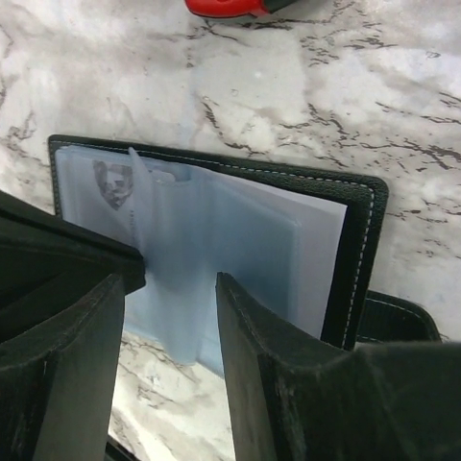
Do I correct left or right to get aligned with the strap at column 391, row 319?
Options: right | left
right
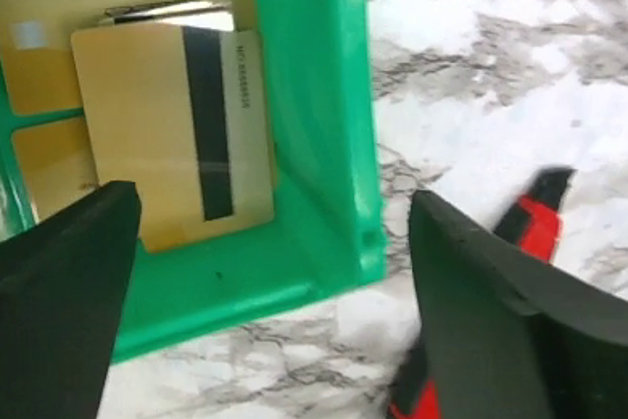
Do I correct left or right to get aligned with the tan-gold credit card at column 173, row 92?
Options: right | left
left
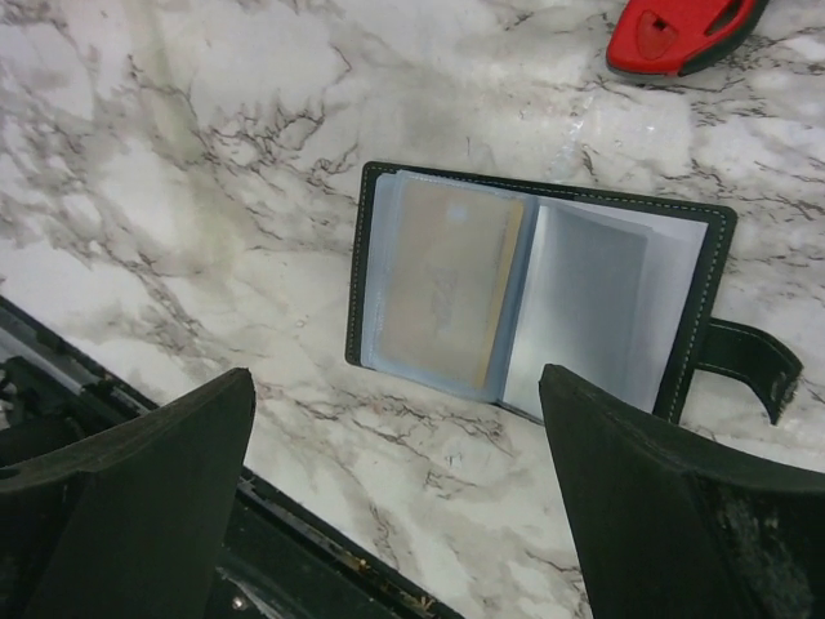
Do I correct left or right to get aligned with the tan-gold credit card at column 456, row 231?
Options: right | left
right
